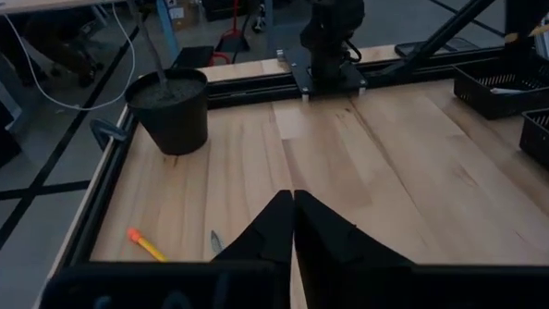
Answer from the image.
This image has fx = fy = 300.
Please estimate how far point (x=254, y=186) lies from the loose pencil at (x=146, y=246). Give it in mm.
Answer:
150 mm
Is it more than 250 mm from the camera to point (x=395, y=92)?
Answer:
yes
How far does point (x=97, y=0) lie from the point of view of this shot in mm?
Answer:
1653 mm
